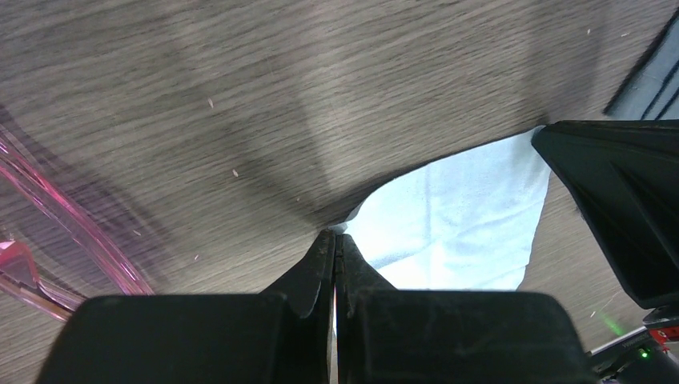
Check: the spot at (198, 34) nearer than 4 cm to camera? no
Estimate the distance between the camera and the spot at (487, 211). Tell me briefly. Depth: 18.4 cm.
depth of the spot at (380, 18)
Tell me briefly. About 11.1 cm.
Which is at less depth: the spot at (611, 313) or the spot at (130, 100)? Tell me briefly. I'd say the spot at (130, 100).
